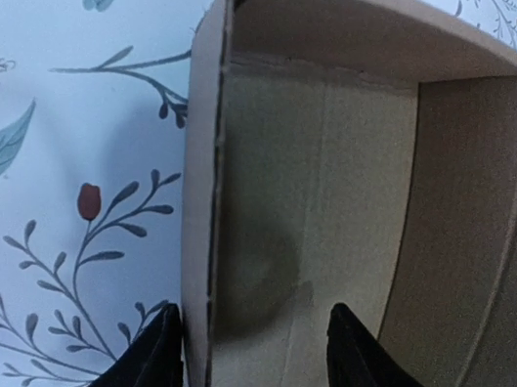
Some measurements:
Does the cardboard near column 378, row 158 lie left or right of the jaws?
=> I'd say right.
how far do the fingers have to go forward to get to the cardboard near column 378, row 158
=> That'd be 1.6 in.
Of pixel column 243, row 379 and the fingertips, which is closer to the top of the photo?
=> The fingertips are closer to the top edge than pixel column 243, row 379.
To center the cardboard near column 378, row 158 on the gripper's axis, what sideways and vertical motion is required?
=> Shift 1.7 in to the right and 1.4 in up.
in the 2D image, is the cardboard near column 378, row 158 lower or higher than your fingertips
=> In the 2D image, the cardboard near column 378, row 158 appears higher than the fingertips.
